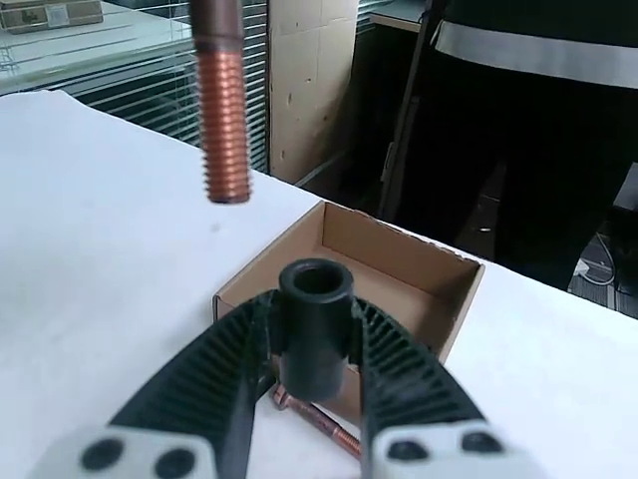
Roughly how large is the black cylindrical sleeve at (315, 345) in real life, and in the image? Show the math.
Real span ≈ 4.4 cm
Edge pixels: (314, 402), (317, 259)
Span in pixels = √((317 - 314)² + (402 - 259)²) = 143 px
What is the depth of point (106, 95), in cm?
84.4
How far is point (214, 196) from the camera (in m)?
0.092
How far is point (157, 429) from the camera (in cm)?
8.3
